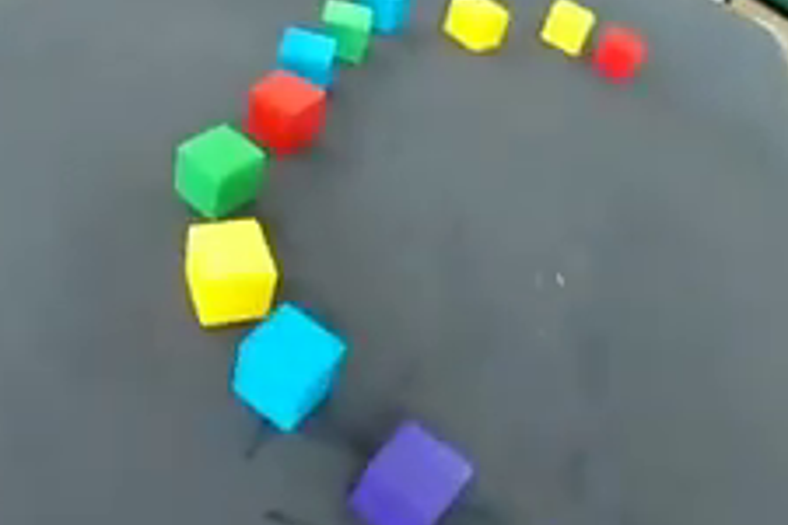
Measure the width of the green cube at (218,166) from the image. My estimate is 0.042 m.
Is the width of the yellow cube at (225,253) above 0.084 m? Write 1 for yes and 0 for no. 0
The blue cube at (288,358) width? Best guess: 0.042 m.
The green cube at (218,166) and the blue cube at (288,358): which of them is farther from the lens? Farther: the green cube
